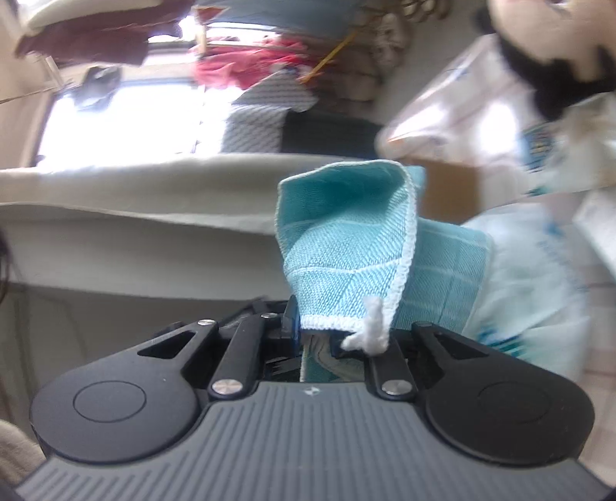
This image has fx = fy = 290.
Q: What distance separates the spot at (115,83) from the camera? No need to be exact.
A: Close to 1.28 meters.
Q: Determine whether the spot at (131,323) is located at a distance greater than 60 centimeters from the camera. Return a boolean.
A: True
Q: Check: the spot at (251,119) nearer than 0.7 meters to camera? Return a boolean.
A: False
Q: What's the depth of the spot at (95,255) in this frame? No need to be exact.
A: I'd estimate 0.92 meters.
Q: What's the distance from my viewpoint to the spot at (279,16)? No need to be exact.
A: I'd say 1.14 meters.
